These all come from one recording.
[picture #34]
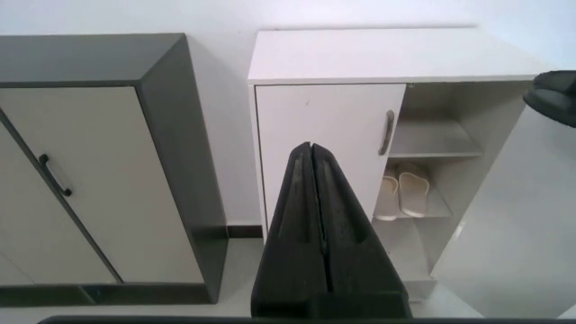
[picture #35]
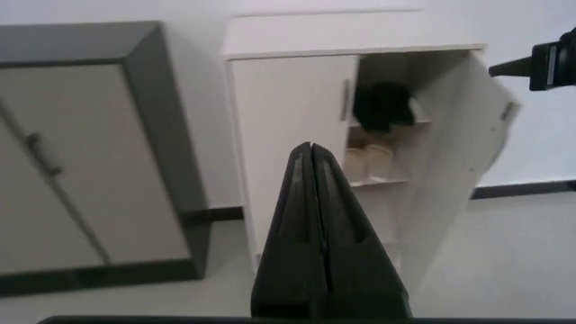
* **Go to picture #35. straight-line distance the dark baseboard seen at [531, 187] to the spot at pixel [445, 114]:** 101.3 centimetres.
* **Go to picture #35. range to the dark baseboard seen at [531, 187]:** 135.3 centimetres.
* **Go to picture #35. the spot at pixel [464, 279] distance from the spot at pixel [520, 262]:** 24.0 centimetres.
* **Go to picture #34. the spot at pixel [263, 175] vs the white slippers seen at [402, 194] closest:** The spot at pixel [263, 175].
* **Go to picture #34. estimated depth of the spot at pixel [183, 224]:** 69.7 centimetres.
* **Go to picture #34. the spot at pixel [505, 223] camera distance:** 64.5 centimetres.
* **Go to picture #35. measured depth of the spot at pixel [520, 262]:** 109.8 centimetres.
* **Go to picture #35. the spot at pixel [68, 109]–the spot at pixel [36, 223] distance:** 39.3 centimetres.
